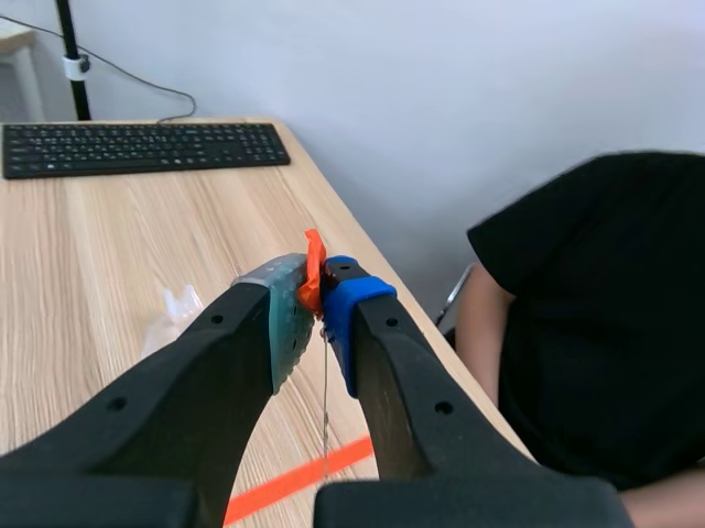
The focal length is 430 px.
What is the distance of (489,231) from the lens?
696mm

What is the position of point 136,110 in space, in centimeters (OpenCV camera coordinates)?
(-48.3, -32.9, 92.4)

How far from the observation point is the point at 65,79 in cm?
93.3

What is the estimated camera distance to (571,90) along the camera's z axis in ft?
2.355

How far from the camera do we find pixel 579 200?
1.935 ft

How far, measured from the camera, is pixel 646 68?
2.199 feet

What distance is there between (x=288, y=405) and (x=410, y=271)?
2.097 ft

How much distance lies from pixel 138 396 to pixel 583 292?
24.89 inches

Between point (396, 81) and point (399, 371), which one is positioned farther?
point (396, 81)

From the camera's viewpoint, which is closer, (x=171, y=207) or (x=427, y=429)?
(x=427, y=429)

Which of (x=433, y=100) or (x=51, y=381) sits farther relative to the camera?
(x=433, y=100)

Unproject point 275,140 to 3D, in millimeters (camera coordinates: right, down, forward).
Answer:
(-153, -224, 791)

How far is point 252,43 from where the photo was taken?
30.85 inches

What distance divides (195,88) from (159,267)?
1.601ft

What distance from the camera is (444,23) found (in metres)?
0.696

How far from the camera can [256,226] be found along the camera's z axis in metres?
0.640

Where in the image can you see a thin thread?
[325,414]

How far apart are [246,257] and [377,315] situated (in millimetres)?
523
